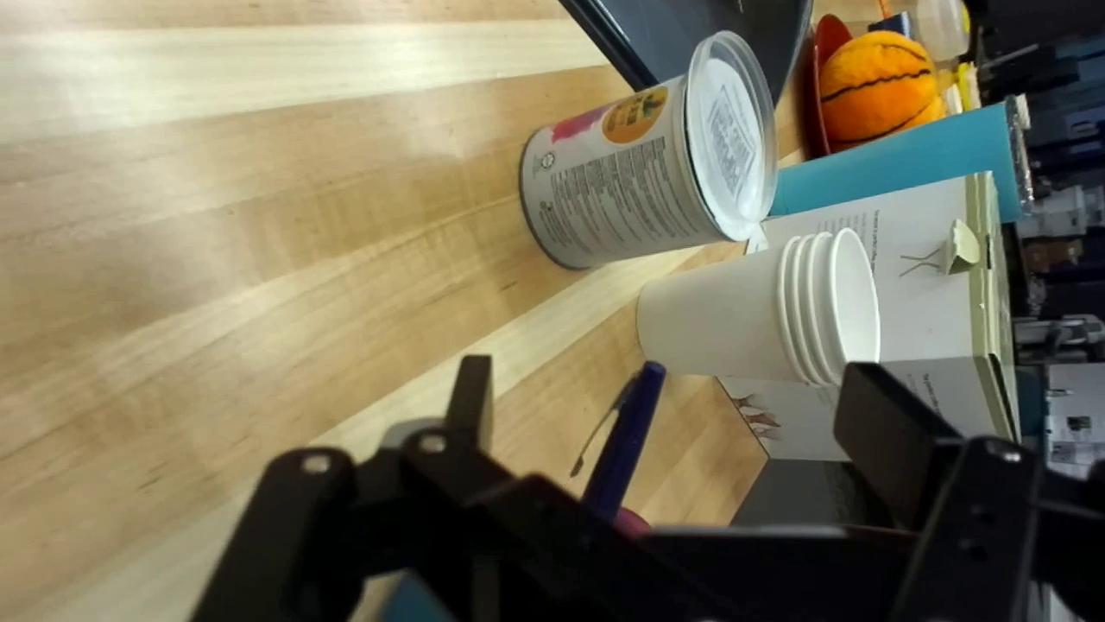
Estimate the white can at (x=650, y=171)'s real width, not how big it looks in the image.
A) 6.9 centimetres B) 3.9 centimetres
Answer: A) 6.9 centimetres
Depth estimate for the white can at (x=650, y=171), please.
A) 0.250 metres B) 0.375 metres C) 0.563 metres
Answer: A) 0.250 metres
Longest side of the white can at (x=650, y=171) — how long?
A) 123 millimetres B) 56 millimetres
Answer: A) 123 millimetres
